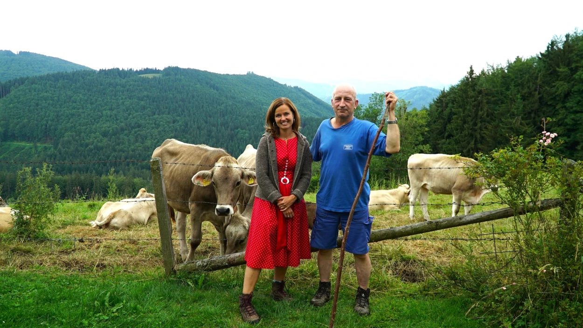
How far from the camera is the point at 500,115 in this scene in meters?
40.8

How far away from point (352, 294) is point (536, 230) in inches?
79.1

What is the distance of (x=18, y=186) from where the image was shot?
6.30m

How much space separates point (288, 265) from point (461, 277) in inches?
75.4

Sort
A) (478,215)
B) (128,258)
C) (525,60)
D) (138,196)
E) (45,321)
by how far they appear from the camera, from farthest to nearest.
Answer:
(525,60) → (138,196) → (128,258) → (478,215) → (45,321)

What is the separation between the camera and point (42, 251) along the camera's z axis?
18.9ft

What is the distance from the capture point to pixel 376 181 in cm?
1538

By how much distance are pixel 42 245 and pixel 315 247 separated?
4.62 meters

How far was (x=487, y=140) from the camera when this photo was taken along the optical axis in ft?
129

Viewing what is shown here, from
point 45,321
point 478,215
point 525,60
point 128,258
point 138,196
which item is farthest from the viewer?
point 525,60

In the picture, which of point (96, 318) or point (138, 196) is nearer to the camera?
point (96, 318)

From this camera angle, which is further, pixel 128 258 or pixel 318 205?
pixel 128 258

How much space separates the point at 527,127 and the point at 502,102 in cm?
1338

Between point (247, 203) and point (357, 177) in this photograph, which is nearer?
point (357, 177)

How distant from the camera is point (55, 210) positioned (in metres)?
8.22

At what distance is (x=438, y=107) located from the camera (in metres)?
48.6

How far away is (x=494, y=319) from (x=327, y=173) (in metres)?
2.04

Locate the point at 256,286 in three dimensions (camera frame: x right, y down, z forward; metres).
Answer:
(-0.42, 1.48, 4.67)

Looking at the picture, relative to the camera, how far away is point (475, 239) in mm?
4281

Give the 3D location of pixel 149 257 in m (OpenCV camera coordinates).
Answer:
(-2.16, 1.43, 5.91)

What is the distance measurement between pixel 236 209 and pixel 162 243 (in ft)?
6.04

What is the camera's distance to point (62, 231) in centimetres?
757

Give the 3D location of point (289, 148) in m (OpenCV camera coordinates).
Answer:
(-0.02, -0.15, 3.89)
